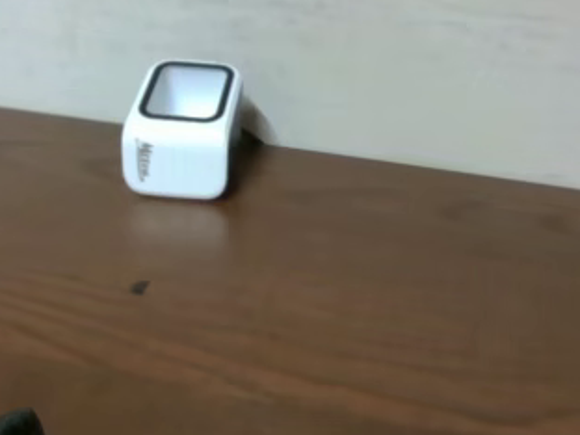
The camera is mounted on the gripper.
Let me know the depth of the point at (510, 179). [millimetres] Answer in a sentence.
The camera sees the point at (510, 179) at a depth of 577 mm.

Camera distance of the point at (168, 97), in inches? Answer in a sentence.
In this image, the depth of the point at (168, 97) is roughly 20.9 in.

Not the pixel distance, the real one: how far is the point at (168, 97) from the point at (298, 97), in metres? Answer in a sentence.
The 3D distance between the point at (168, 97) and the point at (298, 97) comes to 0.136 m.

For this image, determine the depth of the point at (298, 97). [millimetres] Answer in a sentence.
The point at (298, 97) sits 604 mm from the camera.

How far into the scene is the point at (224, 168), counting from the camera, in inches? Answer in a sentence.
The estimated depth of the point at (224, 168) from the camera is 19.7 in.

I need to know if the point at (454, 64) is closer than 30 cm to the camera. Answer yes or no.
No.

